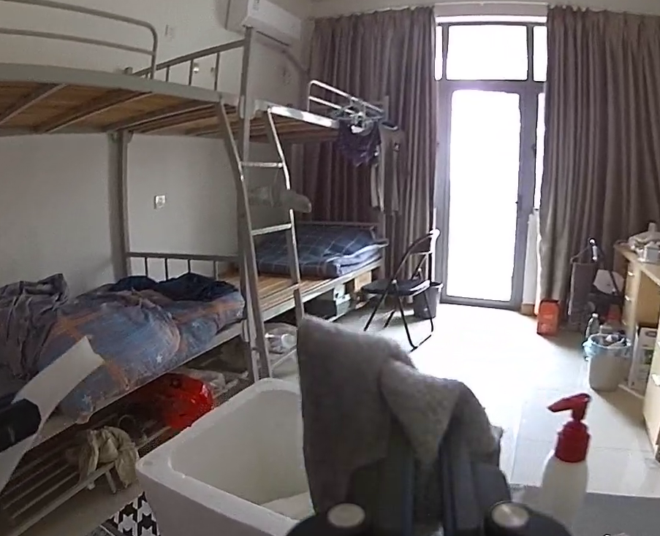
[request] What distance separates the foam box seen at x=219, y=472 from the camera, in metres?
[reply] Relative to the camera, the foam box seen at x=219, y=472 sits at a depth of 0.351 m.
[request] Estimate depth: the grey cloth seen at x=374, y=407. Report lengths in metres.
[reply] From where the picture was taken, the grey cloth seen at x=374, y=407 is about 0.115 m away.
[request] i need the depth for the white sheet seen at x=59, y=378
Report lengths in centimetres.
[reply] Measured from the camera, the white sheet seen at x=59, y=378 is 29.0 cm away.
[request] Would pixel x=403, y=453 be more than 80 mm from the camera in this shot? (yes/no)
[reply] Yes
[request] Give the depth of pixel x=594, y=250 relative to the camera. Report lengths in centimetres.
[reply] Measured from the camera, pixel x=594, y=250 is 277.1 cm away.
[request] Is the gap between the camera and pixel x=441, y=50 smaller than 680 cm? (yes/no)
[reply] Yes
